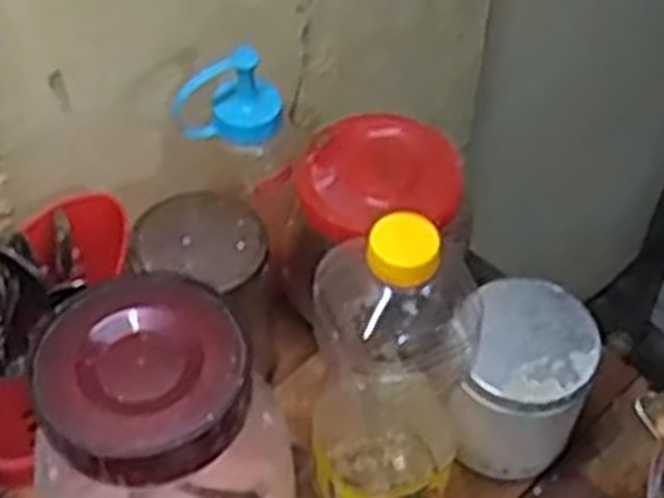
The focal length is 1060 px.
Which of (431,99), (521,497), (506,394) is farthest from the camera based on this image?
(431,99)

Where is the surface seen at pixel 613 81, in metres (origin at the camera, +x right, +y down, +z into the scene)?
(0.383, -0.228, 1.429)

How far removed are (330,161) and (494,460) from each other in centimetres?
21.5

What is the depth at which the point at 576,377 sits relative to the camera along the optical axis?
0.609 m

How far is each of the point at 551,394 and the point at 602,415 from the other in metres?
0.117

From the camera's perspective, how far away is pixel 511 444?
66.4cm

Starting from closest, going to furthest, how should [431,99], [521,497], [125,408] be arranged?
1. [125,408]
2. [521,497]
3. [431,99]

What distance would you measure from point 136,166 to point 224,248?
0.146m

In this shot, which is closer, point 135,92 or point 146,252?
point 146,252

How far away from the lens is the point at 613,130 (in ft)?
4.828

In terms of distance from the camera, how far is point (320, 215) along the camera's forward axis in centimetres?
64.2

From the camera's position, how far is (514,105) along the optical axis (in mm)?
1516

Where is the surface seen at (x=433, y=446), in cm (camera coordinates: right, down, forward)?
(6.3, 12.3, 65.8)

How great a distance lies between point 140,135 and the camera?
2.414 ft

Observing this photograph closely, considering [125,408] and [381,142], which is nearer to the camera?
[125,408]

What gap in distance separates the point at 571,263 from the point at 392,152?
1006 millimetres

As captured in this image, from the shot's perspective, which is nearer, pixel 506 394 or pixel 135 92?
pixel 506 394

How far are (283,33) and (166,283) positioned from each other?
11.97 inches

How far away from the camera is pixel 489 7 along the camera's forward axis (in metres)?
0.927

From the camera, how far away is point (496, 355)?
626 millimetres

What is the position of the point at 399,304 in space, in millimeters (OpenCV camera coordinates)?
(31, 25, 478)

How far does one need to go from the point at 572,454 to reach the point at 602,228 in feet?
3.041

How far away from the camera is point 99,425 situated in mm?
469
